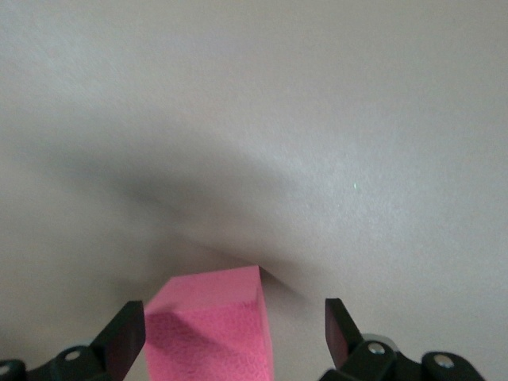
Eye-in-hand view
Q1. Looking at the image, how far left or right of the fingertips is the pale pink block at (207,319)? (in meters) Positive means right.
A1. -0.012

